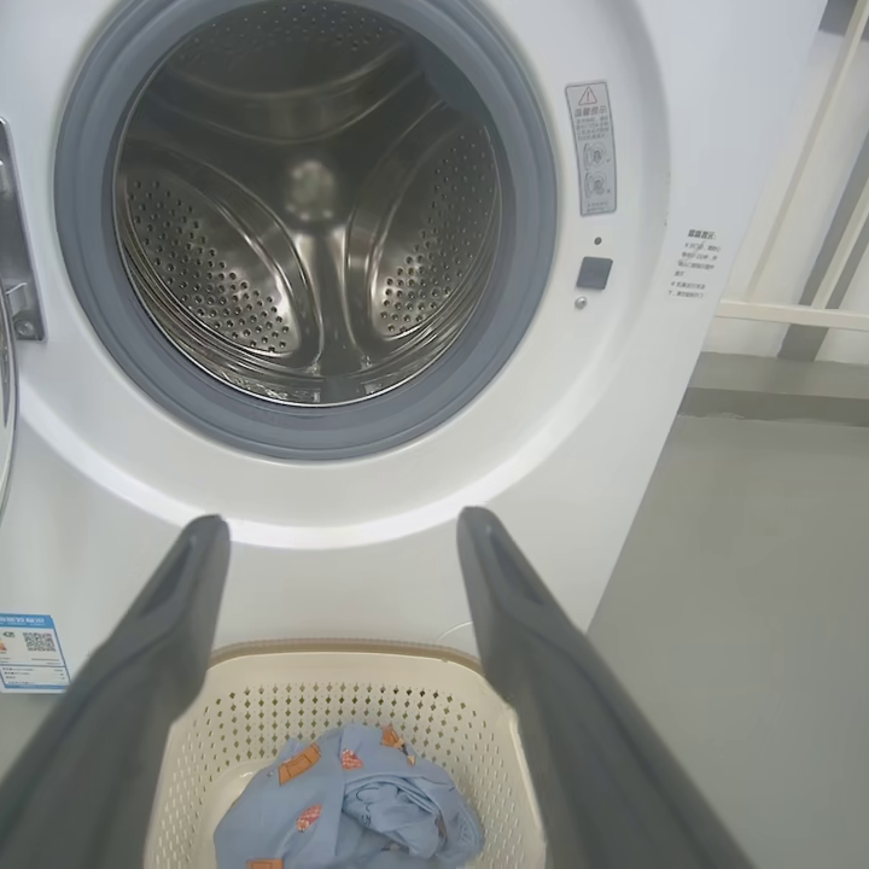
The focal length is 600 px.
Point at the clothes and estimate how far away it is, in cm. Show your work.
Position in the image: (346, 809)
Edges: (239, 795), (464, 795)
Apparent size = 464 - 239 = 225 px
True size ≈ 16.7 cm
Distance from the camera = focal length * true size / apparent size = 600 * 16.7 / 225 = 44.5 cm
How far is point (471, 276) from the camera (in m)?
0.41
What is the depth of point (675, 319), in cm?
40.4
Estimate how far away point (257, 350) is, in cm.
44.5
